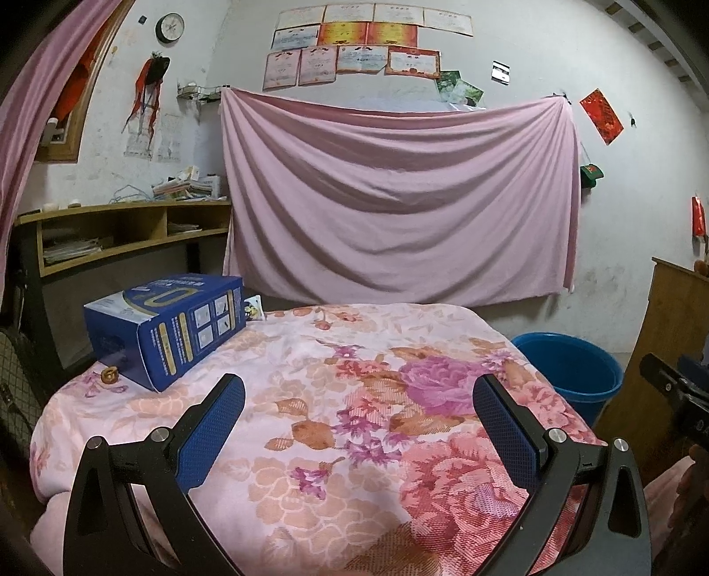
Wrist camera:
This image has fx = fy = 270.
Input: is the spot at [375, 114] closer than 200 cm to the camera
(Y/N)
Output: Y
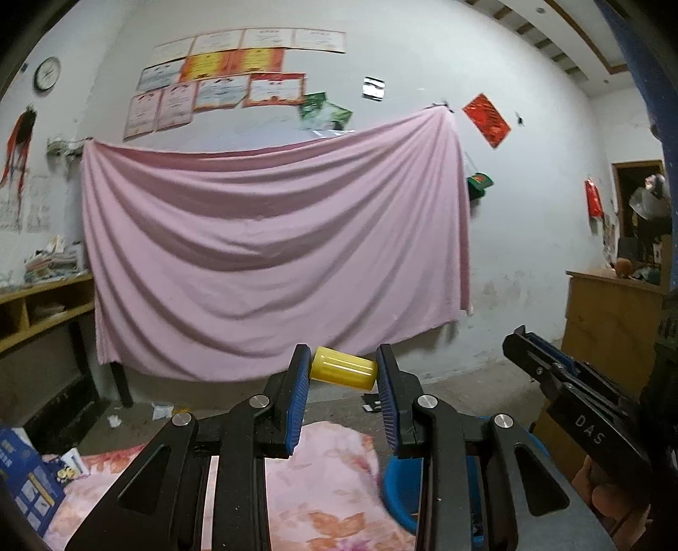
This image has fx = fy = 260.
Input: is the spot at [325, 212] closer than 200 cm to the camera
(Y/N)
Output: Y
